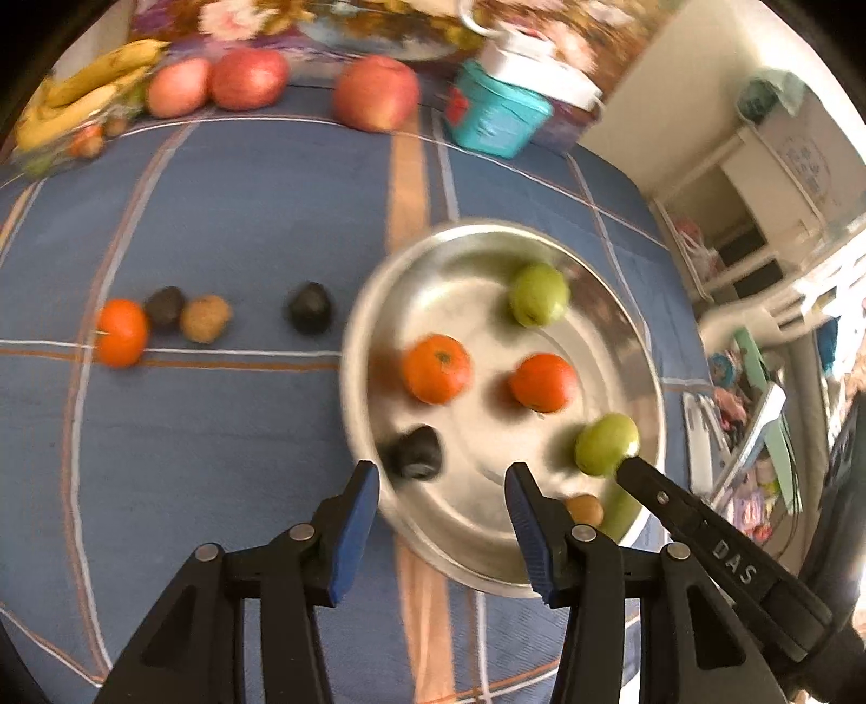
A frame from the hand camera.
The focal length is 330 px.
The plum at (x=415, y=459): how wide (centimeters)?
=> 2.3 cm
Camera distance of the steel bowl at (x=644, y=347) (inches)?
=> 9.1 in
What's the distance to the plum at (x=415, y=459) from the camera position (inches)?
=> 6.0 in
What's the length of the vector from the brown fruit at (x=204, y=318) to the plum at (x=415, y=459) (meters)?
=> 0.127 m
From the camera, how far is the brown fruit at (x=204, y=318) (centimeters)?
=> 13.4 cm
